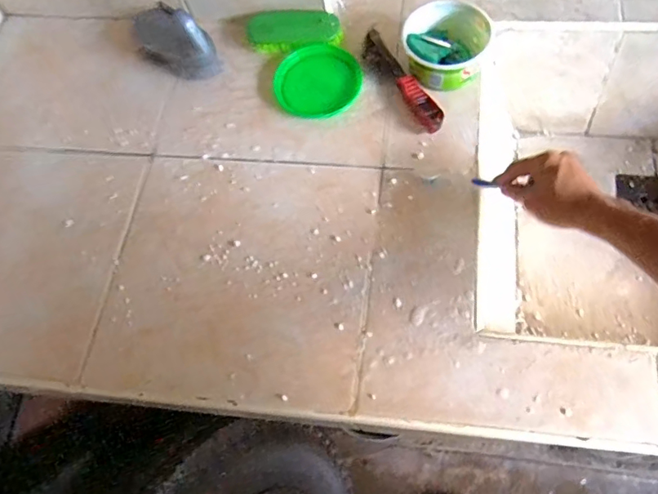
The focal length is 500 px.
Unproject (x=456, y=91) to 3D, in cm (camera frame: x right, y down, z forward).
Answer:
(16.9, -20.2, 65.4)

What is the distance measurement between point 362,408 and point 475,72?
458 mm

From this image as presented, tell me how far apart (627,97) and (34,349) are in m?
0.894

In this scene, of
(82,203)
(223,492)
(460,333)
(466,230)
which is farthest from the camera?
(223,492)

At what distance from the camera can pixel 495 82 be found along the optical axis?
77.5cm

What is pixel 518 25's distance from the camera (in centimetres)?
71.1

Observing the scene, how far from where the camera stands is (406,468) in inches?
48.44

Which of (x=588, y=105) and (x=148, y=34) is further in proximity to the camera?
(x=588, y=105)

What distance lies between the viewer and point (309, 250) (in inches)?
23.27

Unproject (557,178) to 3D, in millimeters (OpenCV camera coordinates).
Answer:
(226, -67, 480)

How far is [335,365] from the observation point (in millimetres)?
526

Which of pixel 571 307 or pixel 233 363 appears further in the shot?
pixel 571 307

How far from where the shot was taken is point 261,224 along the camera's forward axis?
24.14 inches

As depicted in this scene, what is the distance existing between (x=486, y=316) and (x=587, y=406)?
0.236 metres

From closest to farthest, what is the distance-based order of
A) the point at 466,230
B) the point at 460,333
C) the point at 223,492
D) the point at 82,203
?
the point at 460,333, the point at 466,230, the point at 82,203, the point at 223,492

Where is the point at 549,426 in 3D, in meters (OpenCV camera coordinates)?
(0.217, 0.177, 0.462)

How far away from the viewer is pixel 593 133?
2.648ft

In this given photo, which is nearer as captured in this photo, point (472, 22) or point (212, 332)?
point (212, 332)

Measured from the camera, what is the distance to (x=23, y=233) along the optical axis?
25.53 inches

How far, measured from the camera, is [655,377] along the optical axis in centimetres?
46.5

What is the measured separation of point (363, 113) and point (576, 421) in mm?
456

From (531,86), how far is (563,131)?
0.102 meters

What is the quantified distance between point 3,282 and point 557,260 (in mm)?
730
